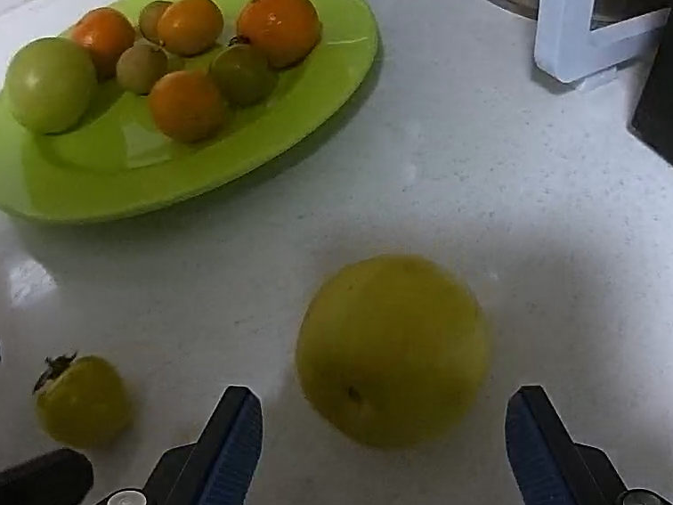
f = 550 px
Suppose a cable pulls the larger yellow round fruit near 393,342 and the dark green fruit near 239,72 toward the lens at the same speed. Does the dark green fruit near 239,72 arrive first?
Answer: No.
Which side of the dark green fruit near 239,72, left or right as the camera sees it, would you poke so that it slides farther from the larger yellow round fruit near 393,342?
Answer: Right.
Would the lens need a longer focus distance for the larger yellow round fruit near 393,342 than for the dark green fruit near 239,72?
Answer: No.
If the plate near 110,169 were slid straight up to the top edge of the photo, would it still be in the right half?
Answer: No.
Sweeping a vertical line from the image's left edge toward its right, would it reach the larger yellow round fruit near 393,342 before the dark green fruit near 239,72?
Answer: No.
